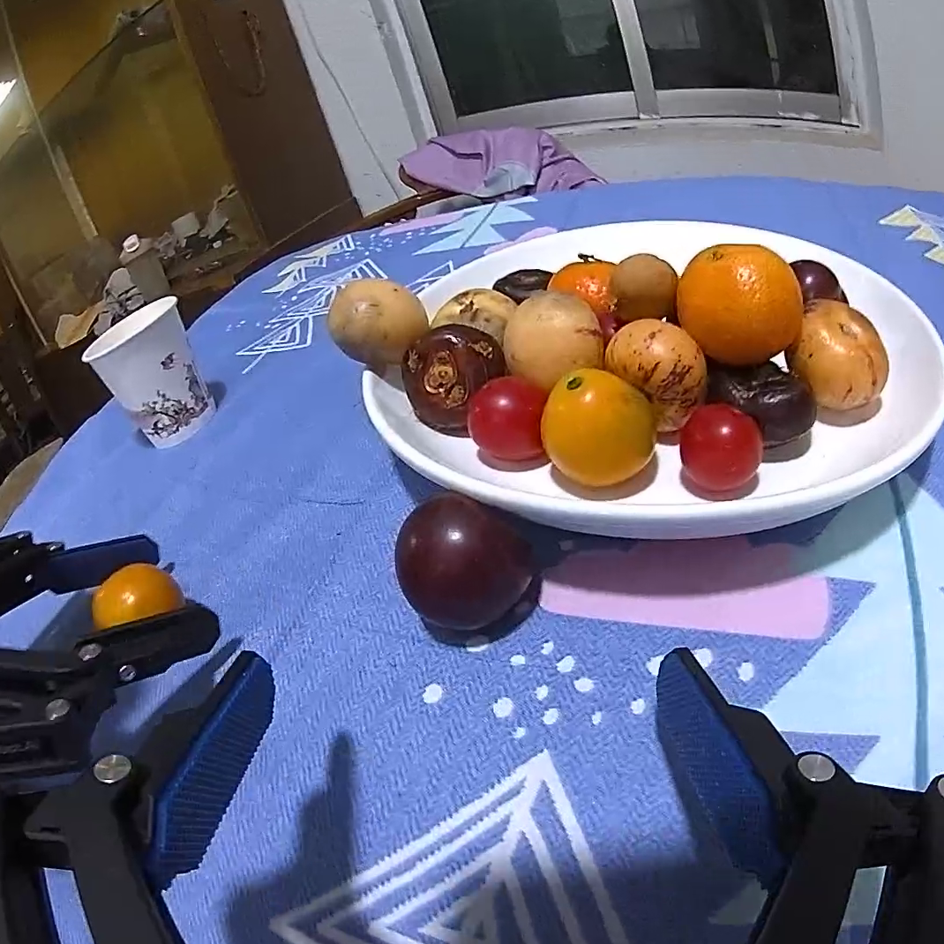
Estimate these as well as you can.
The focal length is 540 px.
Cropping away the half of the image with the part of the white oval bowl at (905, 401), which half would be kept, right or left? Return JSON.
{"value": "left"}
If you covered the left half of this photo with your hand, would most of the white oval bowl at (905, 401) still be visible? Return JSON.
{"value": "yes"}
